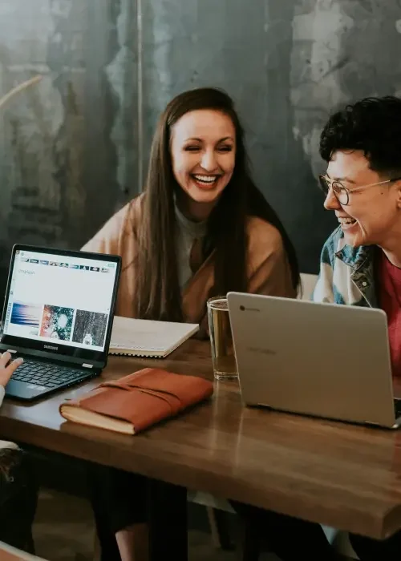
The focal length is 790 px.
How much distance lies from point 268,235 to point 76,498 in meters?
1.19

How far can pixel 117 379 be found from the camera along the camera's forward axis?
161 cm

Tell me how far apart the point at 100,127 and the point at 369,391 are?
5.42 ft

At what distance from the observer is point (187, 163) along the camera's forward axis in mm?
2346

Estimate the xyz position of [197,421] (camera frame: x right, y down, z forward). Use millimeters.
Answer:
(-5, 252, 1402)

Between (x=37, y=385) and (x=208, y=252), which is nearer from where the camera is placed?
(x=37, y=385)

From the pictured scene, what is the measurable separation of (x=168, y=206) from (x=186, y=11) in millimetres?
601

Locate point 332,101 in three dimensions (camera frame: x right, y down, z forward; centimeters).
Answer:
(36, -49, 217)

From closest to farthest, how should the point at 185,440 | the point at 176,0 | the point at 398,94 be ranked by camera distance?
the point at 185,440 < the point at 398,94 < the point at 176,0

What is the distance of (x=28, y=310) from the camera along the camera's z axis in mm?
1813

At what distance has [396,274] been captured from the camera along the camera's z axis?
73.3 inches

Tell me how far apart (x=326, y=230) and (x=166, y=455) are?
1166 mm

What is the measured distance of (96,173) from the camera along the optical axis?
107 inches

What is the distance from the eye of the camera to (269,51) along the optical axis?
88.8 inches

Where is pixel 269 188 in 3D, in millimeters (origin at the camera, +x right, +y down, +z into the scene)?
(204, -273, 2342)

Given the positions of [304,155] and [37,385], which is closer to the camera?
[37,385]

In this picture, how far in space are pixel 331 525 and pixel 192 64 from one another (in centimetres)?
168

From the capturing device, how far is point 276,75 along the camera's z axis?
2258 mm

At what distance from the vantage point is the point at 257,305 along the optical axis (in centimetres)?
140

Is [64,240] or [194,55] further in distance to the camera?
[64,240]

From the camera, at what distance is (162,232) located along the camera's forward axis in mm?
2375

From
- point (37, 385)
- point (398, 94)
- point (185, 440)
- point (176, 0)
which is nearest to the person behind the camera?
point (185, 440)

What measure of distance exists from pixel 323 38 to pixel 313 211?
0.48 meters
